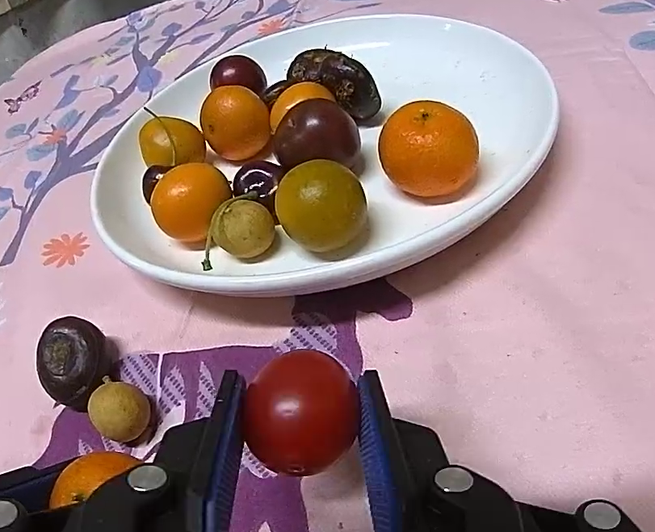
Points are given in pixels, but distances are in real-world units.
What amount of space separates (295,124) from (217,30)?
0.311 m

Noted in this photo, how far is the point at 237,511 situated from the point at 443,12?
0.404 meters

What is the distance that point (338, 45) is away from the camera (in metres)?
0.337

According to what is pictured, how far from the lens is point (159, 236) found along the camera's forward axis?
0.245 m

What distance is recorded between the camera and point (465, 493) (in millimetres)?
77

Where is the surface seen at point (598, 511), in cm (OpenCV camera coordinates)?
(4.7, 4.2, 6.9)

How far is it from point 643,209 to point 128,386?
0.226 metres

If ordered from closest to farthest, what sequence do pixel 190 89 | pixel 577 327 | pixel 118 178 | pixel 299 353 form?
pixel 299 353, pixel 577 327, pixel 118 178, pixel 190 89

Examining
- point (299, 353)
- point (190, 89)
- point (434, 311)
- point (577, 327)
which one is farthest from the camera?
point (190, 89)

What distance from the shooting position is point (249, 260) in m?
0.220

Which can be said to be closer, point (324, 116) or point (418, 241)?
point (418, 241)

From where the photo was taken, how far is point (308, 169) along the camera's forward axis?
19.7cm

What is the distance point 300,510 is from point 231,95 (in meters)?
0.207

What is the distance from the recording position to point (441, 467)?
0.088 metres

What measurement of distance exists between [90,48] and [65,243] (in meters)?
0.428

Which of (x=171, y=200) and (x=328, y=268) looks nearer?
(x=328, y=268)

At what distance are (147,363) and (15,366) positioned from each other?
9.1cm

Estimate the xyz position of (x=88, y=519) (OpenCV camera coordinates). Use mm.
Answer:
(-37, 41, 65)

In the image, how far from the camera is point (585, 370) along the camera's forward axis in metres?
0.150

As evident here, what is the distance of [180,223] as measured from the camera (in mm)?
219

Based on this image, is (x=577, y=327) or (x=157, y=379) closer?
(x=577, y=327)

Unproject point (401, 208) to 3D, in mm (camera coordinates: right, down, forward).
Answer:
(34, -26, 223)

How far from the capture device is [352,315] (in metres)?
0.193
